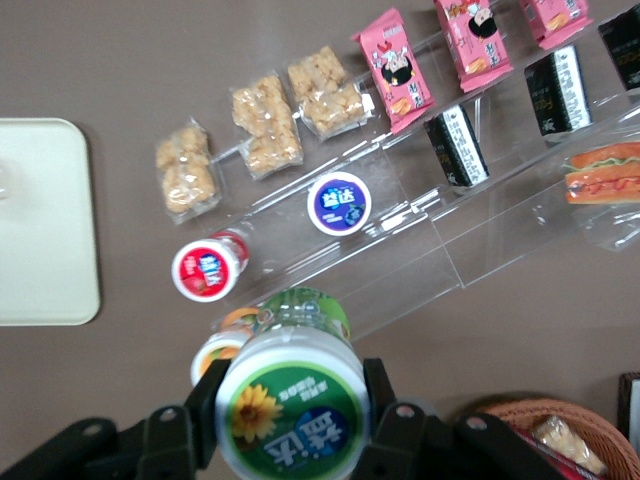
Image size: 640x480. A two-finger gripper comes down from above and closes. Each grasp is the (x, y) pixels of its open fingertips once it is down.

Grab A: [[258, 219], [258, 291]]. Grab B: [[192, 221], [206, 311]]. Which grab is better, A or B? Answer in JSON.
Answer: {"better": "B", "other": "slips"}

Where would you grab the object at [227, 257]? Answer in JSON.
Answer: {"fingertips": [[189, 232], [237, 297]]}

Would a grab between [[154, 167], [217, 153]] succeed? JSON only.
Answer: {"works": true}

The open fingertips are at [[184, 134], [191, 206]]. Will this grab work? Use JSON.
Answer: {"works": false, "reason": "too_narrow"}

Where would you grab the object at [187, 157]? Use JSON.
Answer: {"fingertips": [[154, 181], [221, 159]]}

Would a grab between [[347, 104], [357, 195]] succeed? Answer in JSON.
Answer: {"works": false, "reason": "finger_hits_object"}

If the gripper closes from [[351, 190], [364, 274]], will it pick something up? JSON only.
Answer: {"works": false, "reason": "finger_hits_object"}

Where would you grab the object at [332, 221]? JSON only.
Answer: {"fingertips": [[316, 237], [361, 169]]}

